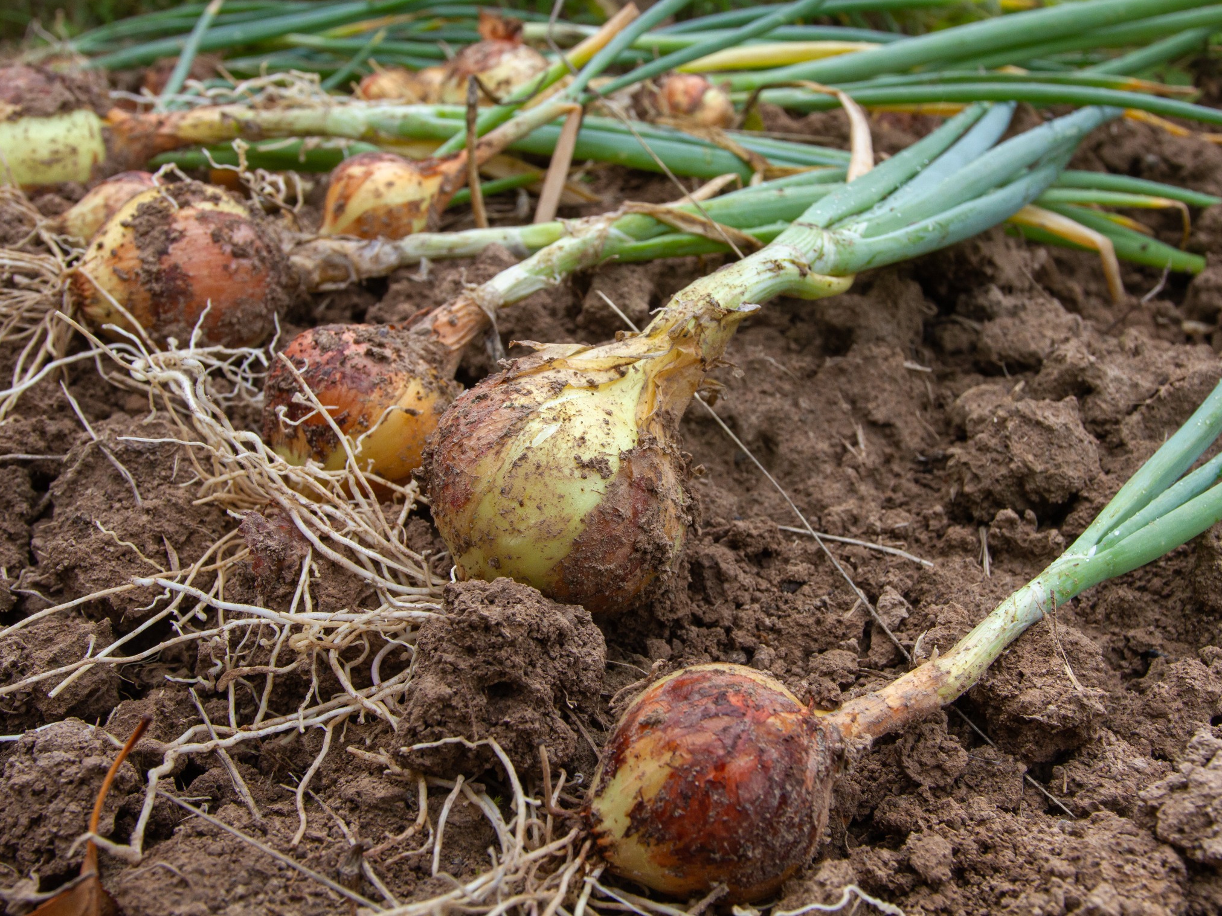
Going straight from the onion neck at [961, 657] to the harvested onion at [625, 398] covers 5 inches.
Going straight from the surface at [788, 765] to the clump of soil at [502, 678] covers 3 inches.
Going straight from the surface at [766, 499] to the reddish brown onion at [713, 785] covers 6 inches.
